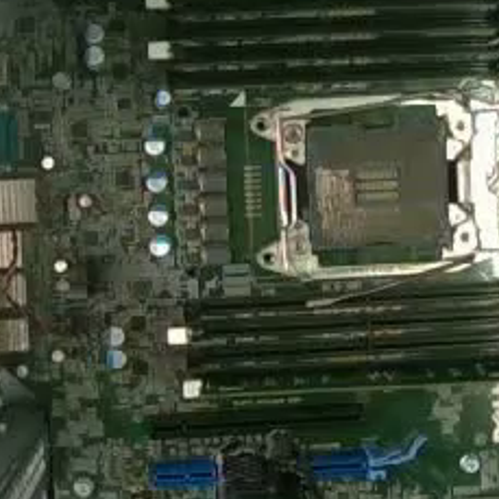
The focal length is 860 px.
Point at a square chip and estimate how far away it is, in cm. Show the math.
Position in the image: (380, 168)
Edge pixels: (311, 185), (448, 180)
Apparent size = sqrt((448 - 311)^2 + (185 - 180)^2) = 137 px
True size ≈ 5.8 cm
Distance from the camera = focal length * true size / apparent size = 860 * 5.8 / 137 = 36.4 cm
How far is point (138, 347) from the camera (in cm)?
35.9
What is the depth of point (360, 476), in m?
0.361
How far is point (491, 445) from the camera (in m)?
0.366
